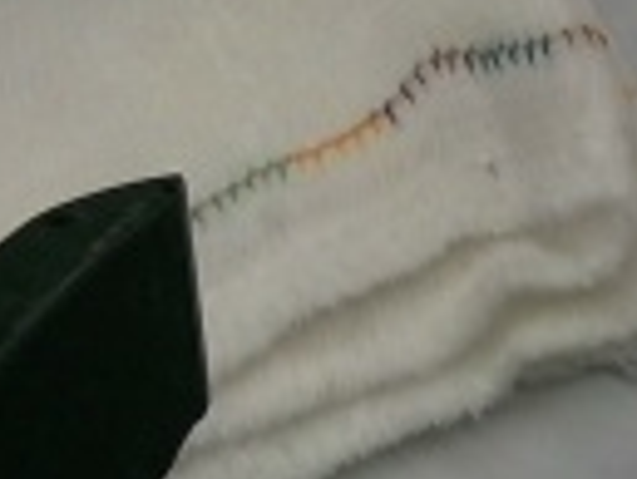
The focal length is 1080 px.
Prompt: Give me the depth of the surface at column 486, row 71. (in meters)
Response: approx. 0.145m

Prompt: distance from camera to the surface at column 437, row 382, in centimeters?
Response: approx. 14.0cm

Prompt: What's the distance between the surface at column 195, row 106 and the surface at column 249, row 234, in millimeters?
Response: approx. 30mm

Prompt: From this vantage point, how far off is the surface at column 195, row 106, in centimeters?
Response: approx. 17.5cm

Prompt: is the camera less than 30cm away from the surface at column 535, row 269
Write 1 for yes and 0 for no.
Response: 1

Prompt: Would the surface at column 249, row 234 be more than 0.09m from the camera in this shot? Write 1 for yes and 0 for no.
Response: 1

